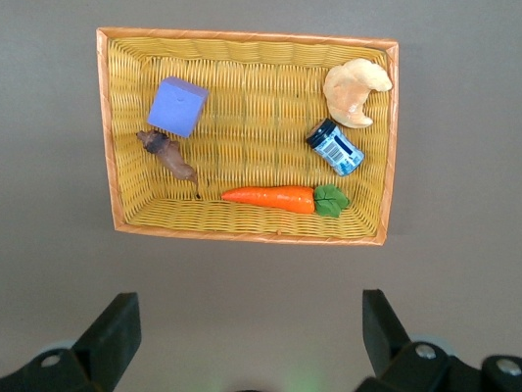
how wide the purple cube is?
Roughly 0.062 m.

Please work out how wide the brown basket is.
Roughly 0.392 m.

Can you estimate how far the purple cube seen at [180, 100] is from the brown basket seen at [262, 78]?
Roughly 0.123 m.

